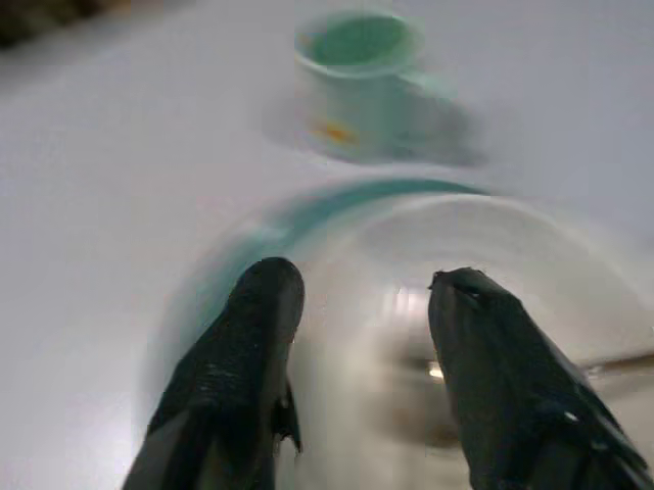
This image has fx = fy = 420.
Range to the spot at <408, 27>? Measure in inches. Around 10.8 in.
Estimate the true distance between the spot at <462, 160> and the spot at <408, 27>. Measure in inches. Around 3.9 in.
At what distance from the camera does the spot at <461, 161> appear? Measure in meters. Around 0.302 m.
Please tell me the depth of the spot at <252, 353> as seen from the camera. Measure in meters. Around 0.063 m.
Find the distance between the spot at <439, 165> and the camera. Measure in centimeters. Around 30.2 cm.
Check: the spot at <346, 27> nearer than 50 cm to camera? Yep.
